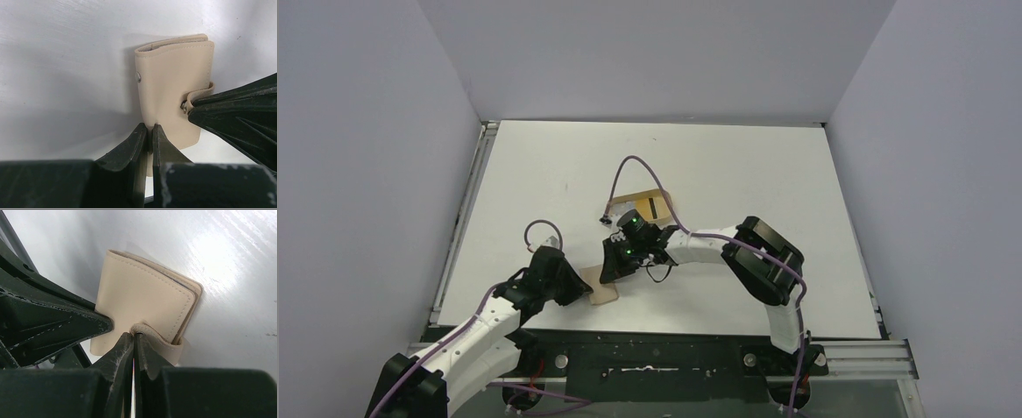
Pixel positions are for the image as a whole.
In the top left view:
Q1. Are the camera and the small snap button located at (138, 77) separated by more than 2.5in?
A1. yes

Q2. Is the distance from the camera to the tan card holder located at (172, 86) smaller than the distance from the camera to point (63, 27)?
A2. no

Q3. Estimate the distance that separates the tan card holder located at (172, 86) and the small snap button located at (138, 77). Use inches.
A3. roughly 1.2in

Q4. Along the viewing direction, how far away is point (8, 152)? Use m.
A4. roughly 0.120m

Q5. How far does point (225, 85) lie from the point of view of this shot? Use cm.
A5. roughly 19.4cm

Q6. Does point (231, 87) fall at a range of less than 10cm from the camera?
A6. no

